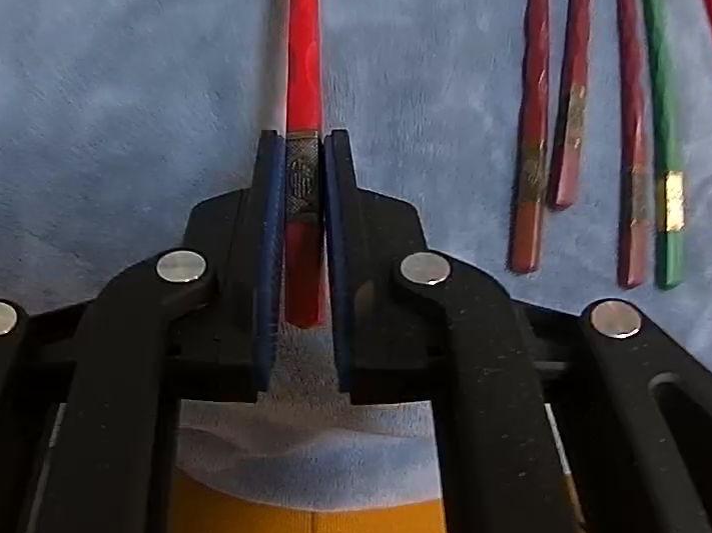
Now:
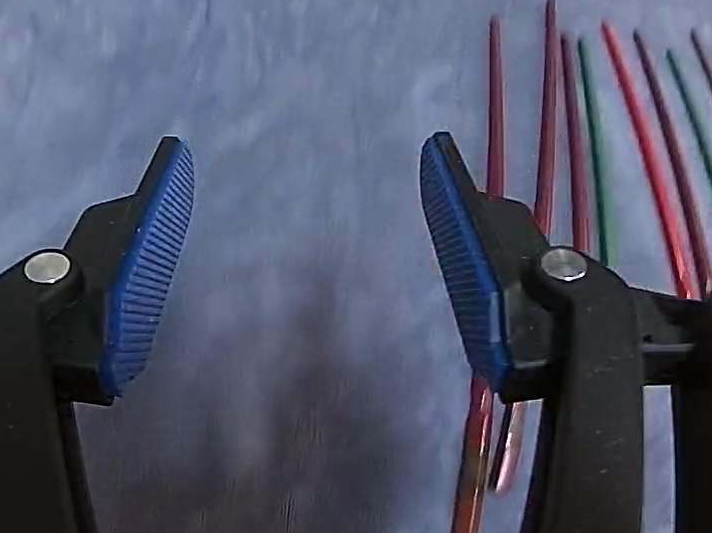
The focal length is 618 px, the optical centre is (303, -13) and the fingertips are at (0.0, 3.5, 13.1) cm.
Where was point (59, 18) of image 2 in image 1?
out of view
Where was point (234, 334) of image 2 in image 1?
out of view
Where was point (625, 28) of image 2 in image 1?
out of view
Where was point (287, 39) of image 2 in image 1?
out of view
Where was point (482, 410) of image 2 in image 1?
[538, 103]
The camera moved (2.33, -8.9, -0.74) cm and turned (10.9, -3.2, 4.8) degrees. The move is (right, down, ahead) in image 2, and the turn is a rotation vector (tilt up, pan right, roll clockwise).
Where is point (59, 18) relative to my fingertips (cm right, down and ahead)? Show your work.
Match in image 1: out of view, so can't triangulate
Depth ≈ 27.5 cm
Right of the camera ≈ -11.5 cm
Down from the camera ≈ 1.5 cm
From the fingertips = (right, down, depth) − fingertips = (-11.5, 1.5, 27.5) − (0.0, 3.5, 13.1) = (-11.5, -2.0, 14.4) cm
Is that point where the fingertips would close? no
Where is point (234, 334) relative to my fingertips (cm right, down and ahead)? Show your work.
Match in image 1: out of view, so can't triangulate
Depth ≈ 19.2 cm
Right of the camera ≈ -2.4 cm
Down from the camera ≈ 12.3 cm
From the fingertips = (right, down, depth) − fingertips = (-2.4, 12.3, 19.2) − (0.0, 3.5, 13.1) = (-2.4, 8.8, 6.1) cm
Is that point where the fingertips would close? no
